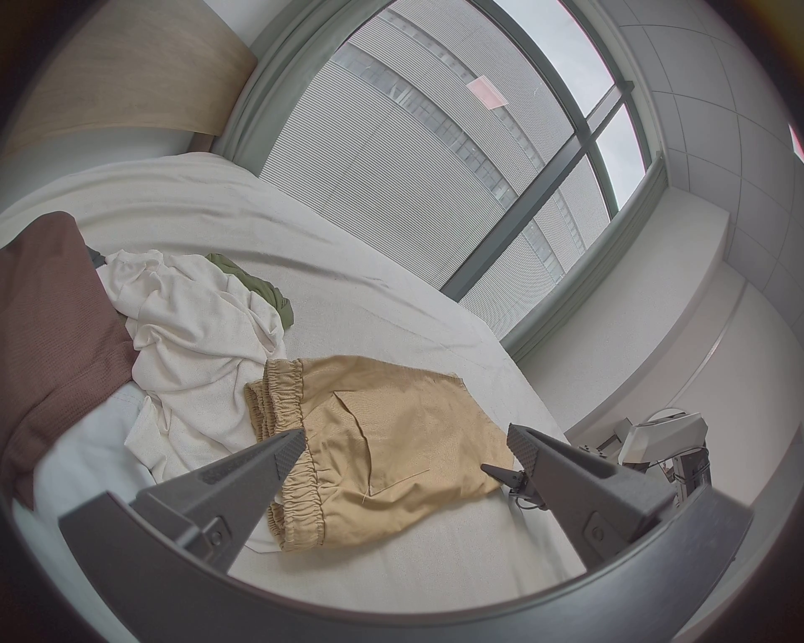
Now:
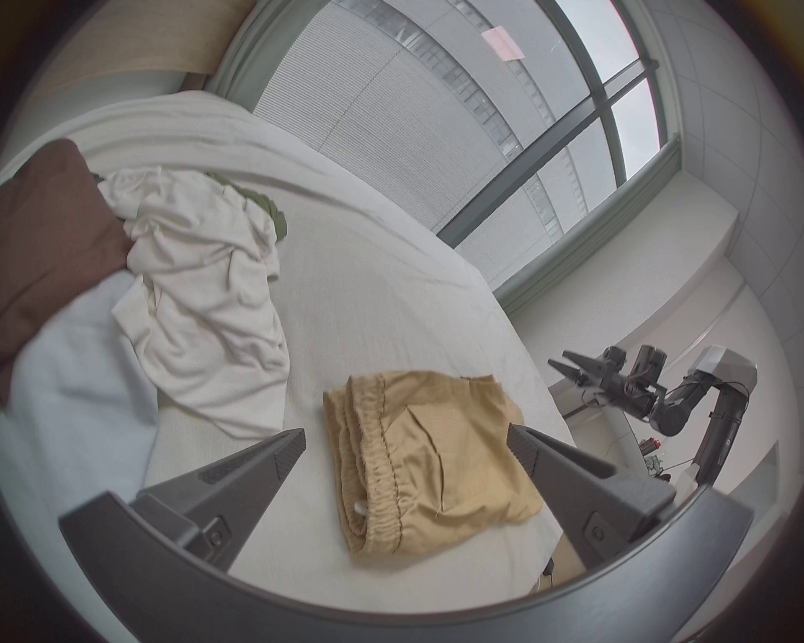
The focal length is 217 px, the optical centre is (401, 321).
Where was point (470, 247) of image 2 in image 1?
[474, 298]
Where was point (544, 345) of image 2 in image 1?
[557, 387]
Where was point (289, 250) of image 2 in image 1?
[297, 339]
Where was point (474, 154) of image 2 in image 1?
[471, 208]
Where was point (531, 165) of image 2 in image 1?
[527, 212]
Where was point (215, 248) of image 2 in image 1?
[222, 363]
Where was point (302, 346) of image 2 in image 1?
hidden
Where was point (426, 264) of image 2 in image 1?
[433, 328]
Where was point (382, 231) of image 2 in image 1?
[388, 300]
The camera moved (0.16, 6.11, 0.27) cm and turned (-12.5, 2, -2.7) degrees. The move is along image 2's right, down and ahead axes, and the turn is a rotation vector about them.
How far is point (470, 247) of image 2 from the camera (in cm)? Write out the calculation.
Same point in image 1: (474, 298)
Lens distortion: small
With the camera's turn undone = (474, 298) rotated by (12.5, -2, 2.7) degrees = (471, 252)
Shift in y = 252 - 247 = 5 px, too small to triangulate
Depth by eye ≈ 146.0 cm
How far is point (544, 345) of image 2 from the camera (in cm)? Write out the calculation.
Same point in image 1: (557, 387)
Lens distortion: too large to triangulate
Depth by eye ≈ 170.4 cm
